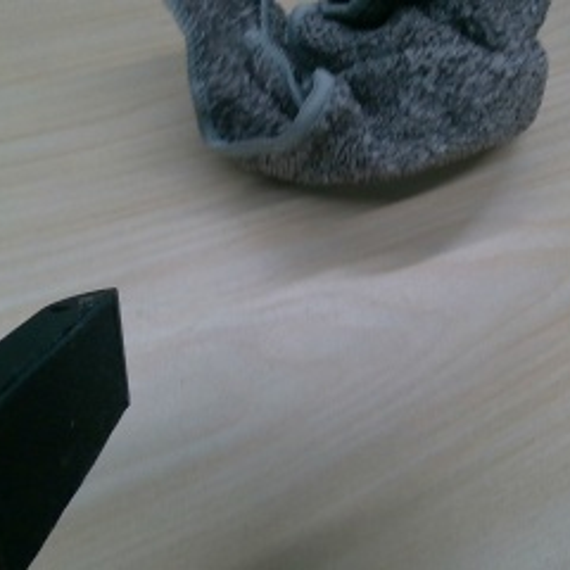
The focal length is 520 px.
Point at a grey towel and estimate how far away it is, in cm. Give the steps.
Location: (352, 89)
Edges: (193, 92), (542, 92)
Size in pixels = 542 - 193 = 349 px
Actual size ≈ 12.0 cm
Distance from the camera = focal length · actual size / size in pixels = 520 · 12.0 / 349 = 17.9 cm
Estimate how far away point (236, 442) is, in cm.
14.2
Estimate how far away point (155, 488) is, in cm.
13.5
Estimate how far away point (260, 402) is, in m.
0.149
